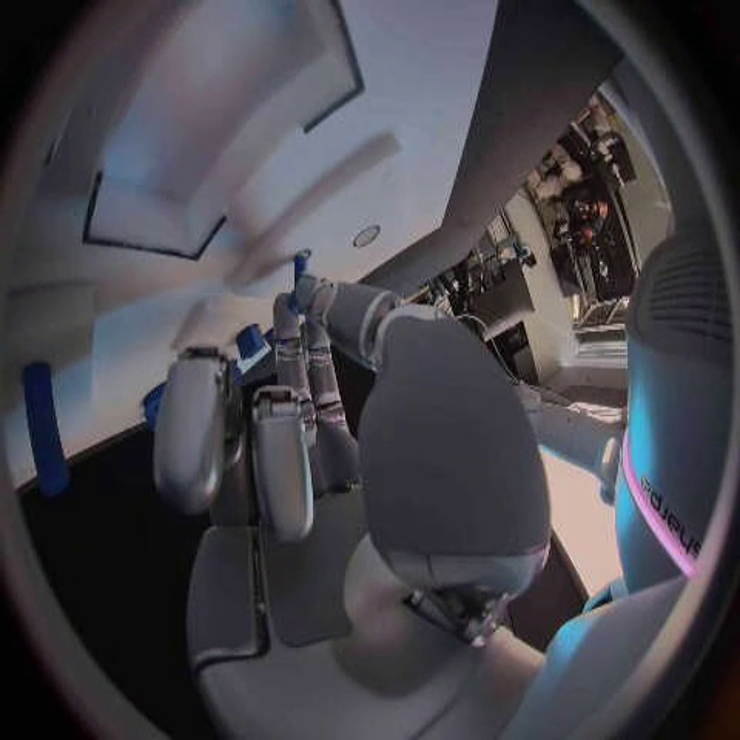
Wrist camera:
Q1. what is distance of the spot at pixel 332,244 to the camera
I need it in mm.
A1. 129 mm

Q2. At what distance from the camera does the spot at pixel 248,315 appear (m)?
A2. 0.15 m

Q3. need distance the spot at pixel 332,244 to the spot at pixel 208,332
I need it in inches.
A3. 4 in

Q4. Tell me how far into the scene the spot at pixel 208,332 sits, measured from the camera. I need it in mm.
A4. 129 mm

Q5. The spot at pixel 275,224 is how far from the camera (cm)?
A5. 9 cm

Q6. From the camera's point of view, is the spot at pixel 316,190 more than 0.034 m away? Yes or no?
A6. yes

